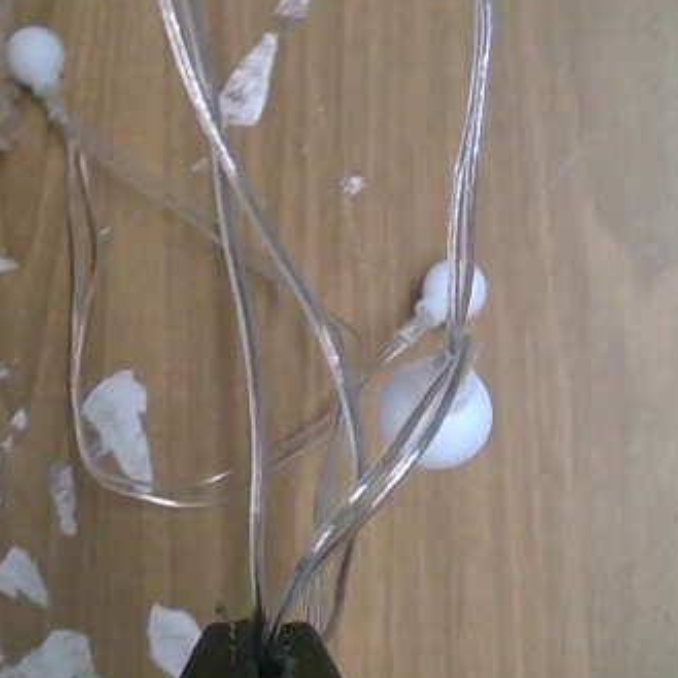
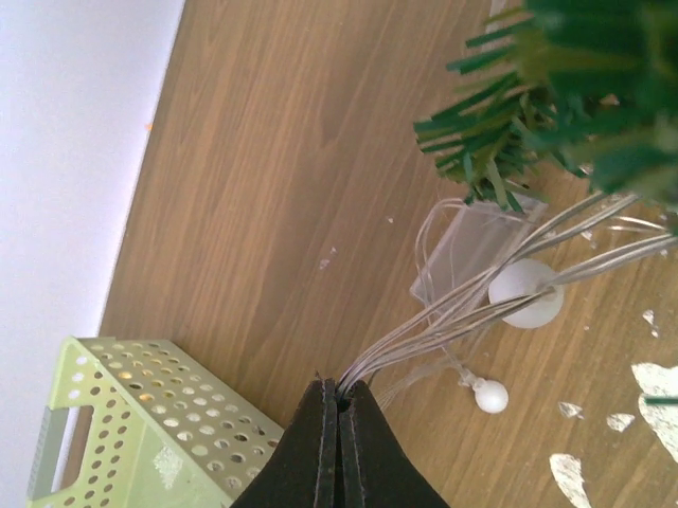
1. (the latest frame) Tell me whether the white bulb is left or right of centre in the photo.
right
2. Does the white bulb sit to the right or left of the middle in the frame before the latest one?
left
